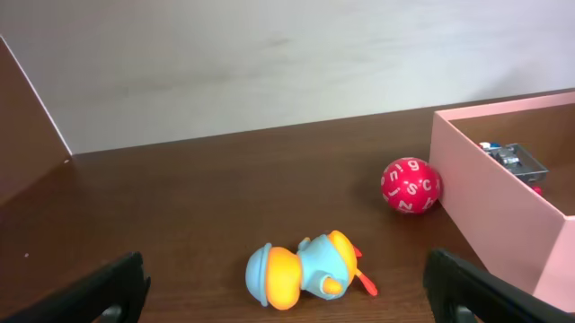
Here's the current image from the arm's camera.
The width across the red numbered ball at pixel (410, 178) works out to 6.4 centimeters.
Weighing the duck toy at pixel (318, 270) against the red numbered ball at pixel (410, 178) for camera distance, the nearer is the duck toy.
